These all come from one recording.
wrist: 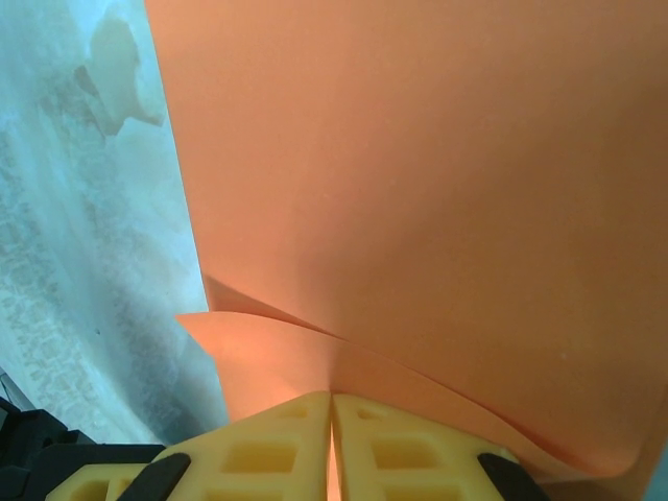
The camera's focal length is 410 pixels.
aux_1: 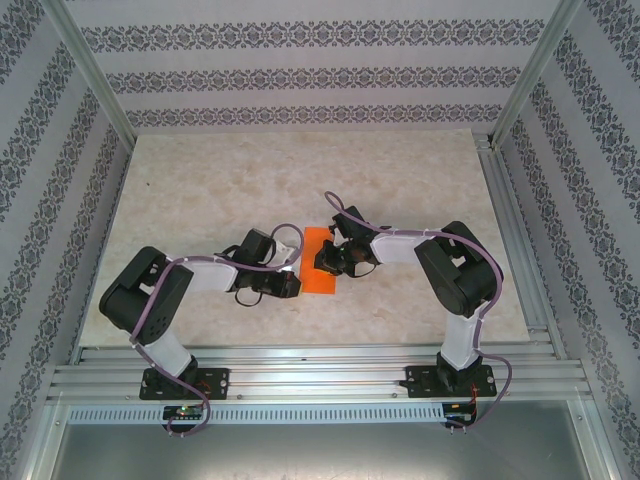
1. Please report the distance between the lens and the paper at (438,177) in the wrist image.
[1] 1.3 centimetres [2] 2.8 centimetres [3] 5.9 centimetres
3
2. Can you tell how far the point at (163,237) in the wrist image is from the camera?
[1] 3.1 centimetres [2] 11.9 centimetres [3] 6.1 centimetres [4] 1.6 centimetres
2
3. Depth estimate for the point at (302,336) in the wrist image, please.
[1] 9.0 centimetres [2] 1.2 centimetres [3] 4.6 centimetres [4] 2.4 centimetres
1
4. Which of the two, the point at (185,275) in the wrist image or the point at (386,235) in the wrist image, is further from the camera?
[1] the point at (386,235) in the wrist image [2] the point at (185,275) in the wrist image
2
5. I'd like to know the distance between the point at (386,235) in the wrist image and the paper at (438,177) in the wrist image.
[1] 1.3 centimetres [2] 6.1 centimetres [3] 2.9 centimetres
1
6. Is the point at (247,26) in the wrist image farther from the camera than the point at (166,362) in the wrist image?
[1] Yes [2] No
2
